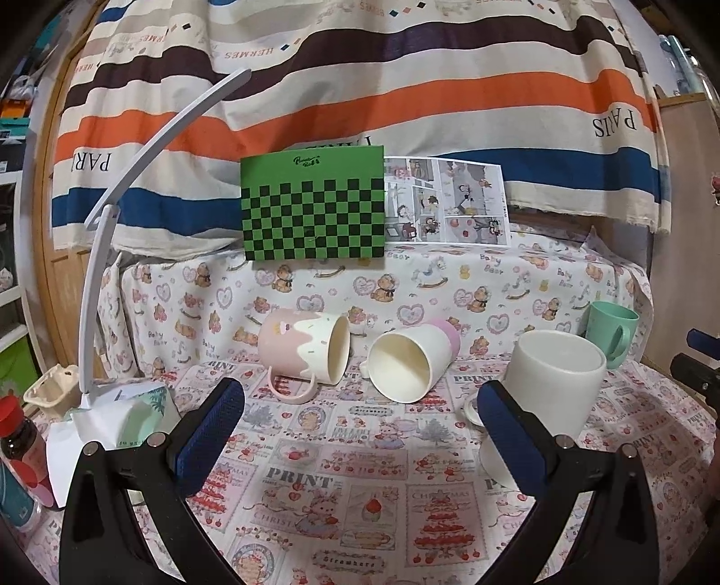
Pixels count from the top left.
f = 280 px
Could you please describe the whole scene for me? A table covered with a patterned cloth holds several items, some standing and some lying on their sides, with a pale jointed arm rising on the left. Behind it hang a striped fabric and a couple of flat printed pieces. The two dark fingers of a gripper reach in from the bottom of the view.
If I'm looking through this camera, how far away is the point at (135, 414)? 14.4 cm
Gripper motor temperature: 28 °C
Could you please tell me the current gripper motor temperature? 28 °C
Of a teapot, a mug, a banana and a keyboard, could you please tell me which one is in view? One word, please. Mug
Is it the case that the plain white cup at (549, 383) lies farther from the camera than the green checkered box at (313, 209)? no
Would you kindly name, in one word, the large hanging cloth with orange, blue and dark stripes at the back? Curtain
